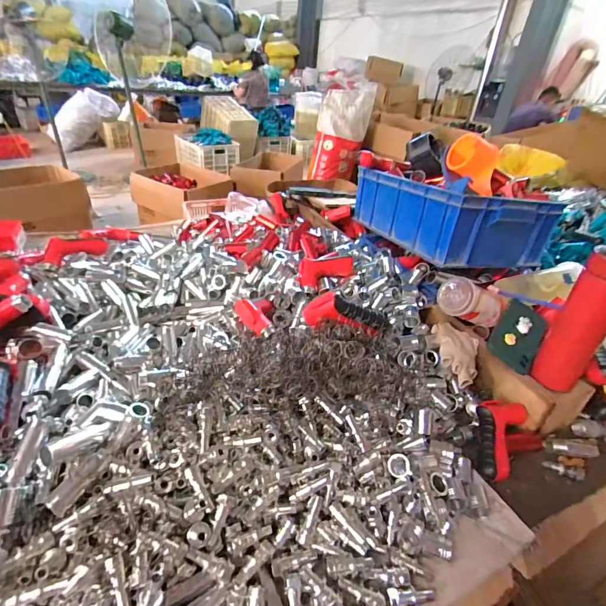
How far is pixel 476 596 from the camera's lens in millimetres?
424

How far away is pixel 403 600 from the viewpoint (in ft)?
1.31

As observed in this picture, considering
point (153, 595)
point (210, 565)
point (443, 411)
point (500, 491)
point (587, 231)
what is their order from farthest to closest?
point (587, 231) > point (443, 411) > point (500, 491) > point (210, 565) > point (153, 595)

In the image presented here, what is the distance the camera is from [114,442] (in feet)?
1.43

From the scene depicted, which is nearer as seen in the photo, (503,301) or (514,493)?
(514,493)

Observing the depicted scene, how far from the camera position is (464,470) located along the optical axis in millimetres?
522

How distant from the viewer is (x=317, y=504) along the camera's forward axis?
0.44 meters

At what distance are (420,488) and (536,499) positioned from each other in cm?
18.8

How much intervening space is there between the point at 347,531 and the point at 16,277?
73.1 cm

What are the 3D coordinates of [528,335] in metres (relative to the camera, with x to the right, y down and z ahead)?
(0.386, 0.055, 0.632)

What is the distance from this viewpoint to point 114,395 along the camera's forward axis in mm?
525

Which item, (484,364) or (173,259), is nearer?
(484,364)

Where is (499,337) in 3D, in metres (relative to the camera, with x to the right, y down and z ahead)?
(0.330, 0.058, 0.622)

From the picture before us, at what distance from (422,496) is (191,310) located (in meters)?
0.52

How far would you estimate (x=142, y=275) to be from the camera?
85.2 centimetres

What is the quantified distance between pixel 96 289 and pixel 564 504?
88.5 cm

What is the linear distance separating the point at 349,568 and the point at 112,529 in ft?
0.85

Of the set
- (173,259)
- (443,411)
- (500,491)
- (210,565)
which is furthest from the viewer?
(173,259)

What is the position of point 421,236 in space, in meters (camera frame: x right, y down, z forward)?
(0.250, -0.140, 0.781)

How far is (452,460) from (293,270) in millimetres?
447

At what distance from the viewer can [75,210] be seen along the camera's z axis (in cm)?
235.0

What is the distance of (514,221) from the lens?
0.73 m
